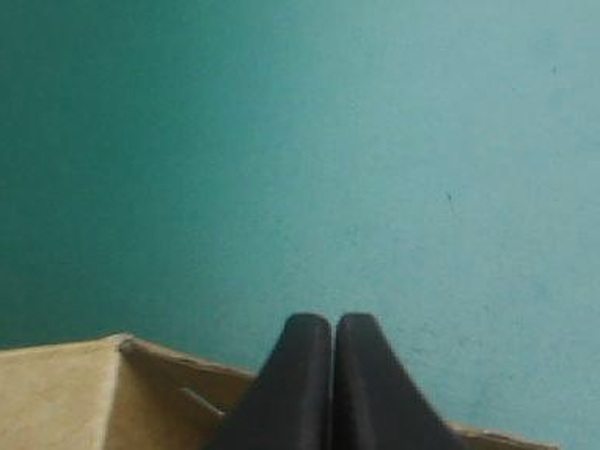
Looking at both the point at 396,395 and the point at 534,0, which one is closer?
the point at 396,395

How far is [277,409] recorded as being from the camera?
90 mm

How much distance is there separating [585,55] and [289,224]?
0.580ft

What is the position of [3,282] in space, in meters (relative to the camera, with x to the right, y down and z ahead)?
(-0.146, 0.028, 0.395)

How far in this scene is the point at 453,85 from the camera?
1.311 feet

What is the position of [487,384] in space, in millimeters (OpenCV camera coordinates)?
(84, 71, 354)

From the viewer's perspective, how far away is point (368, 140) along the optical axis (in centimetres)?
39.6

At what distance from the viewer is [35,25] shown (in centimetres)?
44.0

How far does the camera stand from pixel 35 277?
15.48 inches

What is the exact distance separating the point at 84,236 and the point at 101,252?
1.3cm

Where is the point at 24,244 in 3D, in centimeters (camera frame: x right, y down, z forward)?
(-13.9, 0.9, 40.0)

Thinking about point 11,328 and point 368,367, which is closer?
point 368,367

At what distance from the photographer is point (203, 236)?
1.281ft

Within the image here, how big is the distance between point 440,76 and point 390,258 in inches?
4.03

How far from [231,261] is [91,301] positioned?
70 mm

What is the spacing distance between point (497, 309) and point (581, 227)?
58 millimetres

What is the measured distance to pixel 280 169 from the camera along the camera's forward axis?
397 millimetres

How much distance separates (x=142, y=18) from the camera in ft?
1.423

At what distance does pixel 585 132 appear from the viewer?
38.4 centimetres

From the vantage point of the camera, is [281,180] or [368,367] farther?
[281,180]

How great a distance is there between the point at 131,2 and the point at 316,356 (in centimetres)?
37.7
